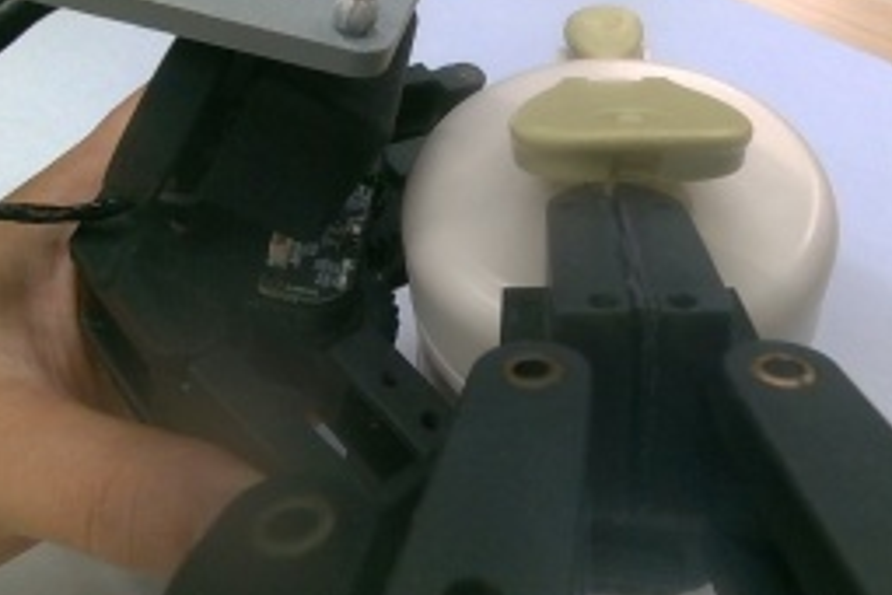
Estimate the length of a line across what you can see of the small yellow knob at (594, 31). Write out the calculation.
Physical span: about 1.8 cm
Opposite edges: (564, 31), (641, 31)
Apparent span = 641 - 564 = 77 px
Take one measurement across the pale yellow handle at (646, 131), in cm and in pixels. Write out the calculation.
Physical span: about 3.0 cm
Opposite edges: (512, 131), (750, 131)
Apparent span = 750 - 512 = 238 px
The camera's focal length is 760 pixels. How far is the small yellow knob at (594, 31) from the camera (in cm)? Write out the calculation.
Distance from the camera = focal length * physical span / apparent span = 760 * 1.8 / 77 = 17.8 cm
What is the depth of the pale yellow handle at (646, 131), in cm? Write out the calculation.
Distance from the camera = focal length * physical span / apparent span = 760 * 3.0 / 238 = 9.6 cm
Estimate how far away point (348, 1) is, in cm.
8.4
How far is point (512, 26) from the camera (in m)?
0.38
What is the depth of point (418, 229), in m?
0.12
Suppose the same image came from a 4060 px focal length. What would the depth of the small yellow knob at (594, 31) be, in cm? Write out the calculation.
Distance from the camera = focal length * physical span / apparent span = 4060 * 1.8 / 77 = 94.9 cm
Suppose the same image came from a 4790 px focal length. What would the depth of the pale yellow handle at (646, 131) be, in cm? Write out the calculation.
Distance from the camera = focal length * physical span / apparent span = 4790 * 3.0 / 238 = 60.4 cm
